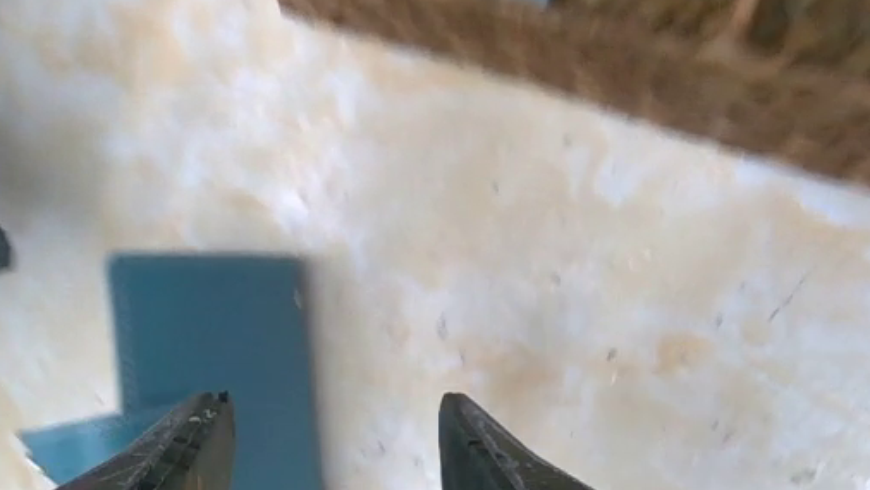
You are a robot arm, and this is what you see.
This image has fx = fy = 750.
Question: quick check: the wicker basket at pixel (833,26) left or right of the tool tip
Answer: The answer is right.

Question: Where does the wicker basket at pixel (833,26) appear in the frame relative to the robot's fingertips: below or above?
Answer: In the frame, the wicker basket at pixel (833,26) is above the robot's fingertips.

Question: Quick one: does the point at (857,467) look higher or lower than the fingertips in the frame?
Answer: In the frame, the point at (857,467) appears lower than the fingertips.

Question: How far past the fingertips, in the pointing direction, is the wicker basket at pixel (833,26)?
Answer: 110 millimetres along the approach axis.

